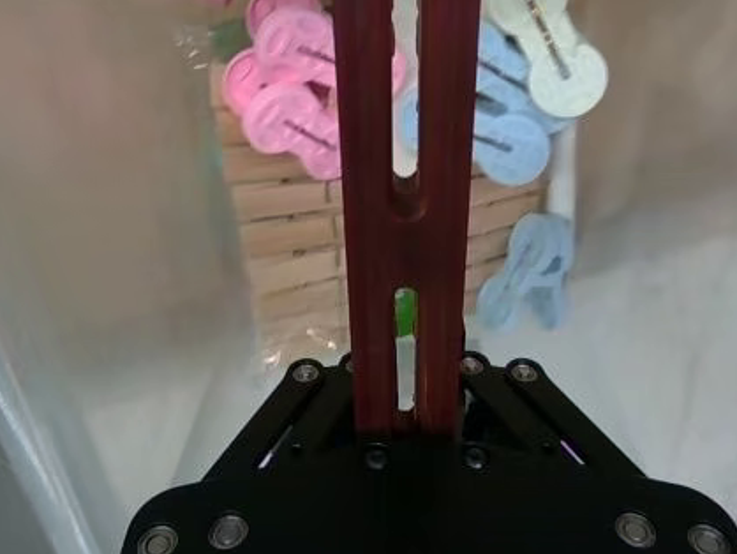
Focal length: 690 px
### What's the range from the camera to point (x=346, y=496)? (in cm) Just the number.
11.8

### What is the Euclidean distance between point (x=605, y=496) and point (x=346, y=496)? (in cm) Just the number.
4.3

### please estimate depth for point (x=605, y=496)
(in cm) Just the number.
11.8

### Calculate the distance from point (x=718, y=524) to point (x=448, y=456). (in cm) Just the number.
4.4

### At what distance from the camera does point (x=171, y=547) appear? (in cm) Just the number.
11.0

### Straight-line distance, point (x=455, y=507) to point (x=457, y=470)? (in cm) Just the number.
0.8

